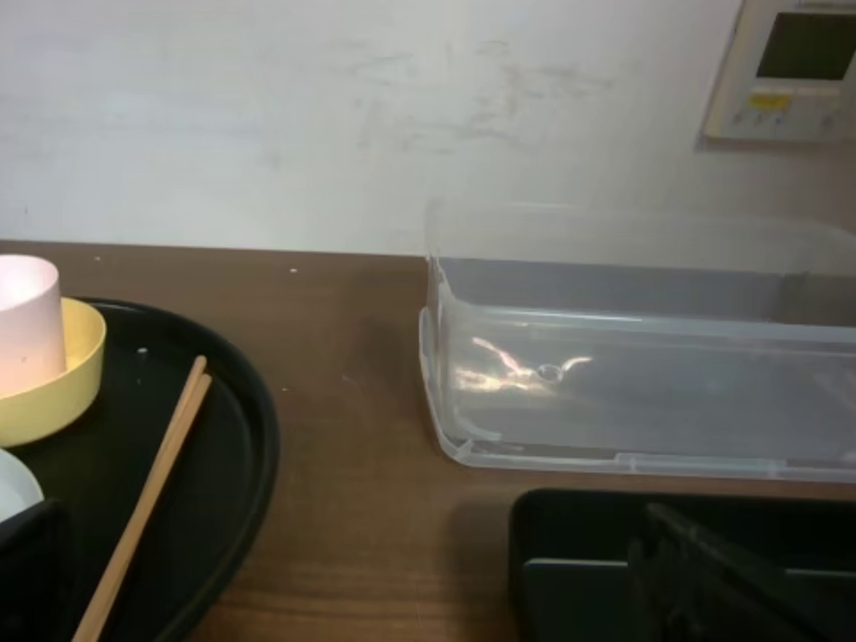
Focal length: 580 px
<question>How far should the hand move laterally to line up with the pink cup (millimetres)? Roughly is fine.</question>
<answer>left 197 mm</answer>
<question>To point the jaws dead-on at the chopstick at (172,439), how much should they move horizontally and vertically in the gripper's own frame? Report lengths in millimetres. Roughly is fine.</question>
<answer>left 105 mm, down 131 mm</answer>
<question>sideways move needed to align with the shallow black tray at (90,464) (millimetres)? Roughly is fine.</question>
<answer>left 153 mm</answer>
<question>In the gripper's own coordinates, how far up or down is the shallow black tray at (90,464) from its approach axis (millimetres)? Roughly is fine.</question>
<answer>down 144 mm</answer>
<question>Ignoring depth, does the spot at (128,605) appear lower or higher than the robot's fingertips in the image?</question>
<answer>lower</answer>
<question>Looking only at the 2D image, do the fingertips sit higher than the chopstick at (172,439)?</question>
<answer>no</answer>
